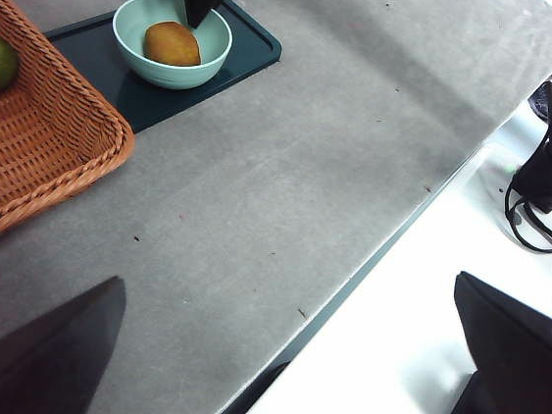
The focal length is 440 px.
How much should the hand move up or down, in its own frame, to line up with the small oval brown-orange fruit near (172, 44), in millimeters? Return JSON. Use signs: + is down.

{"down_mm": -39}

How far forward of the tool tip is the small oval brown-orange fruit near (172, 44), along the tool axis, in millimeters? Return JSON.

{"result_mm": 385}

Is the small oval brown-orange fruit near (172, 44) on the left or right of the gripper as seen in the photo? Return JSON.

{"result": "left"}

